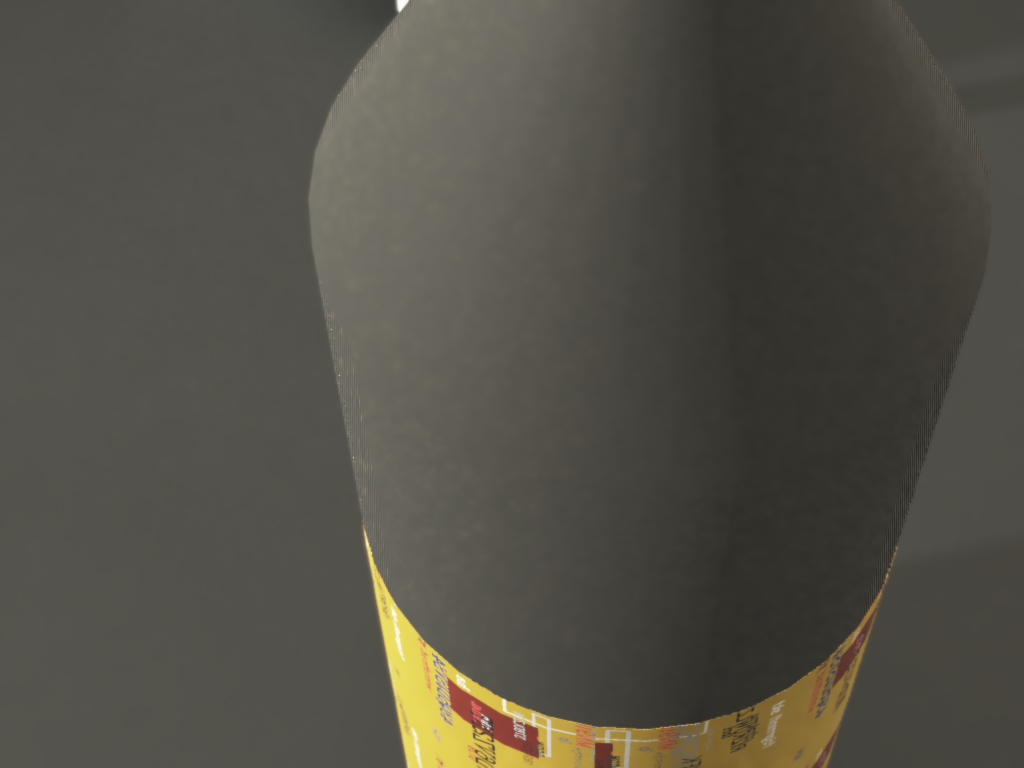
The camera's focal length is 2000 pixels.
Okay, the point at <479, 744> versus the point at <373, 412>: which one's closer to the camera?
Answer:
The point at <373, 412>.
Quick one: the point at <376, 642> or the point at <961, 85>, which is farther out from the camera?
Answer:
The point at <961, 85> is further.
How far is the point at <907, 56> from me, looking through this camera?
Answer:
It's 0.234 m away.
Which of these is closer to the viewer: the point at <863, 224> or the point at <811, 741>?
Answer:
It's the point at <863, 224>.
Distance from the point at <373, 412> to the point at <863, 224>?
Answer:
About 0.069 m apart.
